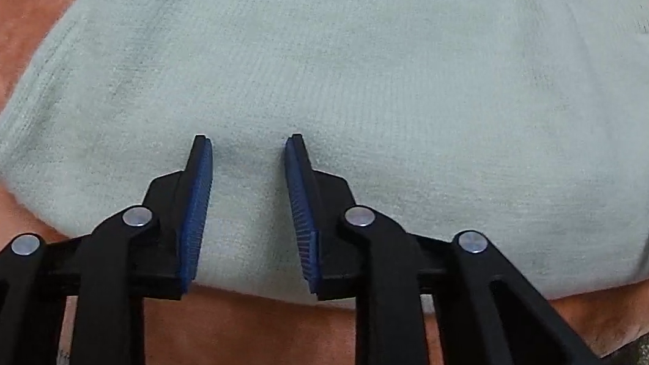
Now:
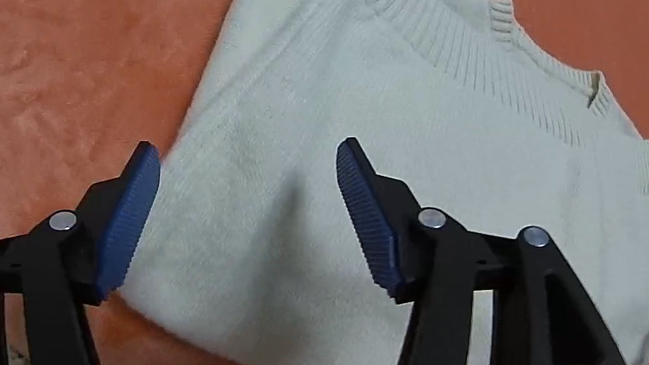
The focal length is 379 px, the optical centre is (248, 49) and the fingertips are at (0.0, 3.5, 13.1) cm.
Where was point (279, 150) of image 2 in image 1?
[127, 29]
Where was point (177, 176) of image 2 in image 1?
[41, 72]
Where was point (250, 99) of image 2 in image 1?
out of view
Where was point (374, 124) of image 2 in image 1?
out of view
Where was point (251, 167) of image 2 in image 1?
[97, 47]
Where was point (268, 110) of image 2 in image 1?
out of view
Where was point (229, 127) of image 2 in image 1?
[83, 21]
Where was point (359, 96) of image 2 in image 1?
out of view
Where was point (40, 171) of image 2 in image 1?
out of view
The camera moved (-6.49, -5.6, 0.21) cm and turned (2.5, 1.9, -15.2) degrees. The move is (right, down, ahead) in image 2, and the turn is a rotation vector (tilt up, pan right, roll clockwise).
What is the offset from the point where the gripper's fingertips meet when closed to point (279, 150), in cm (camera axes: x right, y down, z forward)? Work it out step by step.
Same point in image 1: (127, 29)
Lens distortion: small
Without the rotation = (127, 29) rotated by (-2.5, -1.9, 15.2) degrees = (121, 12)
Parallax in x = 121 - 279 = -158 px
Pixels from centre = 121 - 248 = -127 px
Depth = (focal length * move right - pixels from centre * move ahead) / parallax = (379 * (-6.49) - (-127) * 0.21) / (-158) = (-2459.71 - (-26.67)) / (-158) = -2433.04 / (-158) = 15.4 cm
Right of the camera = (x - centre x) * depth / focal length = (279 - 248) * 15.4 / 379 = 1.3 cm
Down from the camera = (y - centre y) * depth / focal length = (150 - 49) * 15.4 / 379 = 4.1 cm
Offset = (right, down, depth) - fingertips = (1.3, 4.1, 15.4) - (0.0, 3.5, 13.1) = (1.3, 0.6, 2.3) cm
Would the fingertips close on that exact spot? no
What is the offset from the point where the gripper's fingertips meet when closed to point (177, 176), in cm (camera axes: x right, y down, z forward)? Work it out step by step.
Same point in image 1: (41, 72)
Lens distortion: too large to triangulate
Depth by eye ~ 13.8 cm
Right of the camera ~ -2.7 cm
Down from the camera ~ 4.9 cm
Offset = (right, down, depth) - fingertips = (-2.7, 4.9, 13.8) - (0.0, 3.5, 13.1) = (-2.7, 1.4, 0.7) cm
Would the fingertips close on that exact spot? maybe
